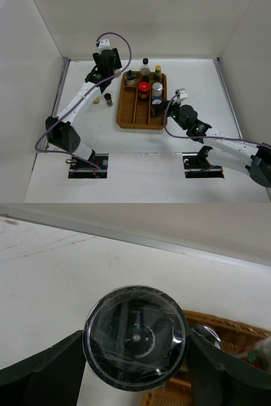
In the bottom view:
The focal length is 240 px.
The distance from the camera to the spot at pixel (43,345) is 43.0 cm.
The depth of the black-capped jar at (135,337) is 13.7 cm.
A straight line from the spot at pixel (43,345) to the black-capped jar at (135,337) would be 34.3 cm long.
